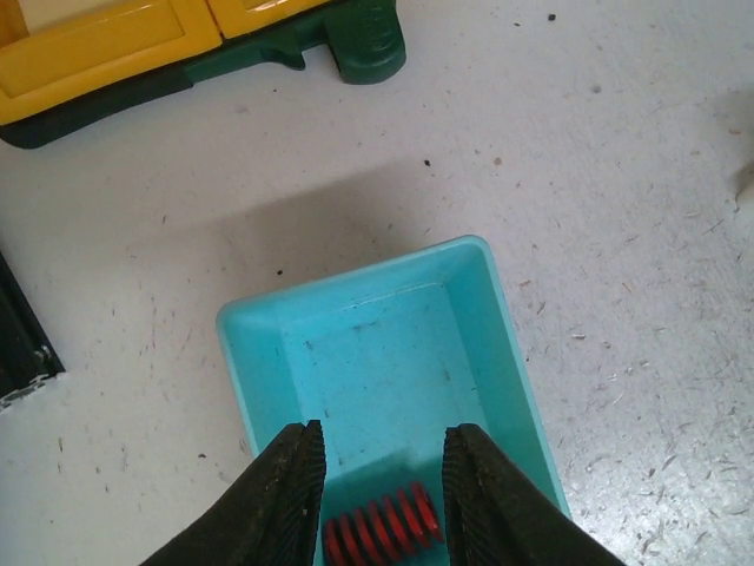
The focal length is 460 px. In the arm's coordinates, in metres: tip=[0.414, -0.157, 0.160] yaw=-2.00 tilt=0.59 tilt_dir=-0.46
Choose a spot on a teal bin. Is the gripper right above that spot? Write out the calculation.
Teal bin: pixel (396, 350)
Where the gripper would land: (384, 393)
Offset right in the picture ≈ 0.006 m
Offset up in the picture ≈ 0.021 m
Picture right, in the arm's axes = (cos(yaw), sin(yaw)) = (cos(-2.00), sin(-2.00)) = (-0.416, -0.909)
Picture up, in the arm's axes = (-sin(yaw), cos(yaw)) = (0.909, -0.416)
Move = offset right × picture right + offset up × picture up = 0.006 × (-0.416, -0.909) + 0.021 × (0.909, -0.416) = (0.017, -0.014) m
New position = tip + move = (0.414, -0.157) + (0.017, -0.014) = (0.431, -0.171) m
Distance to move = √(0.017² + (-0.014)²) = 0.022 m
Lined up (within 0.02 m)? 0.022 ≥ 0.02, so no
